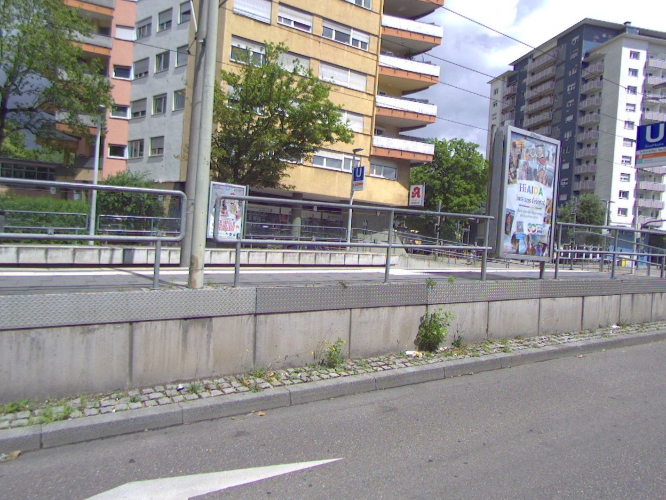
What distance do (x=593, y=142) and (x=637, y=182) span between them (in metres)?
9.23

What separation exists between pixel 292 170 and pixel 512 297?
79.4 feet

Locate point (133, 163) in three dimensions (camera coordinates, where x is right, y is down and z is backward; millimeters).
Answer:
(-14146, -5907, -31991)

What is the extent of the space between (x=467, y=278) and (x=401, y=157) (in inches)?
1139

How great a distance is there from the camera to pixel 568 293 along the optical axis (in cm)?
788

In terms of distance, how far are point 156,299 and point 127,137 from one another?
32.6 meters

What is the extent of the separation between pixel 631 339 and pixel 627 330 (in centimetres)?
15

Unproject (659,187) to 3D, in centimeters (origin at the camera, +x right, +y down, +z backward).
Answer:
(5416, -1012, -8016)

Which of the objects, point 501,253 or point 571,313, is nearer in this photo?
point 501,253

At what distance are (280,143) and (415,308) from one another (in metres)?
20.2

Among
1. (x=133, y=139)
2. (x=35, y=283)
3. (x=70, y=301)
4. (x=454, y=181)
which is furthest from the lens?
(x=454, y=181)

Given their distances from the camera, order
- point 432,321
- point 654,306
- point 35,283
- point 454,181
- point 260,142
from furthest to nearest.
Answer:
point 454,181
point 260,142
point 654,306
point 432,321
point 35,283

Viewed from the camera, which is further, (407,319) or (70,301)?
(407,319)

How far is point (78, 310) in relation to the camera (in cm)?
374

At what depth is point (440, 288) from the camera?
6.21 m

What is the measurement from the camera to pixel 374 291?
219 inches

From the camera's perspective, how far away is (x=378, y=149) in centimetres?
3310

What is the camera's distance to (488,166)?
22.7 feet

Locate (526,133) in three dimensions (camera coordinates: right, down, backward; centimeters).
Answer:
(295, -172, -725)

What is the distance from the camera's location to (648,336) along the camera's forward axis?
8.14 metres

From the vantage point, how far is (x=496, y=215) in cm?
689

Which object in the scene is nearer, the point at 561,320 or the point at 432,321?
the point at 432,321

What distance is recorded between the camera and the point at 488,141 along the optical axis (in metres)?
6.90
